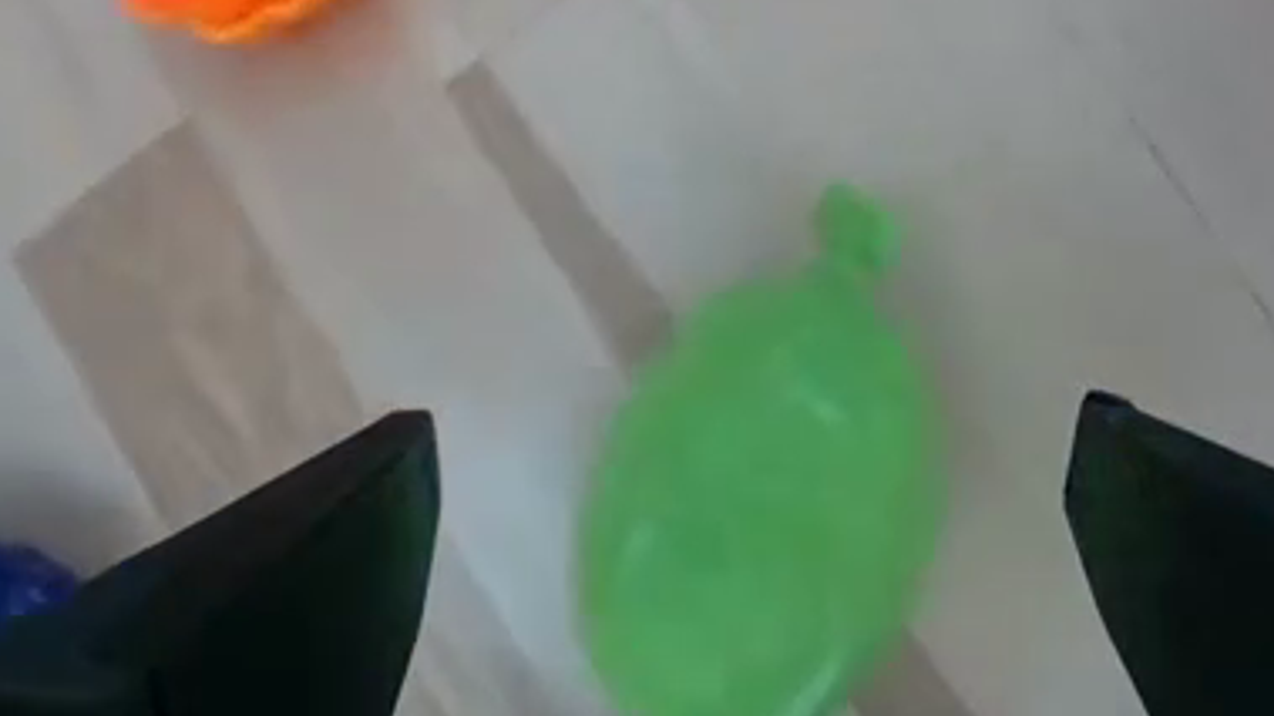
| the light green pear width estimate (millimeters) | 64 |
